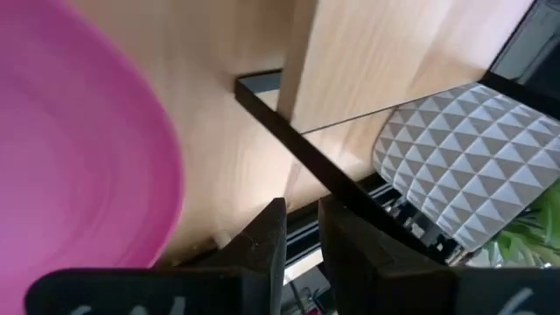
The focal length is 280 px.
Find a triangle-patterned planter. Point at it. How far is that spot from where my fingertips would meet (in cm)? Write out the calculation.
Where the fingertips would meet: at (306, 207), depth: about 10.9 cm
Triangle-patterned planter: at (464, 166), depth: about 23.5 cm
Ahead = object depth - fingertip depth = 23.5 - 10.9 = 12.6 cm
Right of the fingertips: about 14.4 cm
Down from the fingertips: about -1.2 cm
Straight-line distance = sqrt(ahead^2 + right^2 + down^2) = sqrt(12.6^2 + 14.4^2 + (-1.2)^2) = 19.2 cm
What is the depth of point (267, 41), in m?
0.145
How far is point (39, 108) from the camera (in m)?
0.099
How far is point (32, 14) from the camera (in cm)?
8.4
